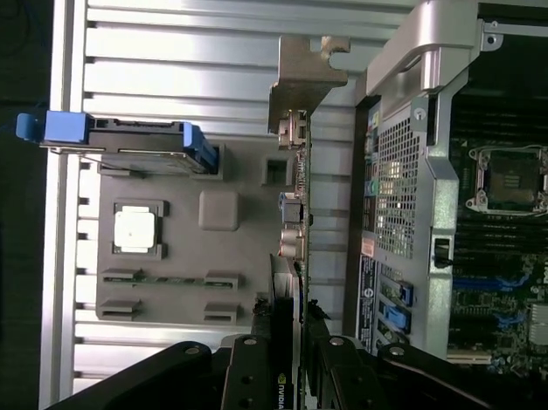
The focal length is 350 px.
What depth would a depth sensor at the camera report for the surface at column 512, row 69 (millimetres)?
around 301 mm
Let me know the depth of the surface at column 436, row 107. Give it in millimetres.
around 245 mm
Checking: how far is the surface at column 491, row 193 from my camera right now (millimetres)?
around 381 mm
Depth of the surface at column 218, row 222 from the viewer (millimetres)?
around 246 mm
What's the distance from my viewpoint to the surface at column 380, row 128 (millimetres)?
around 339 mm
Compute the depth of the surface at column 112, row 201 in camera coordinates. Give it in millimetres.
around 375 mm
